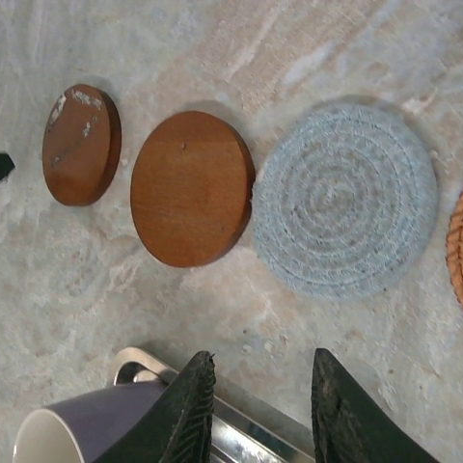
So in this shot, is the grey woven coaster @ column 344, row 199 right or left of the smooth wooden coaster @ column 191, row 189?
right
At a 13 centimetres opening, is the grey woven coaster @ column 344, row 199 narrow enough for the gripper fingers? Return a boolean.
True
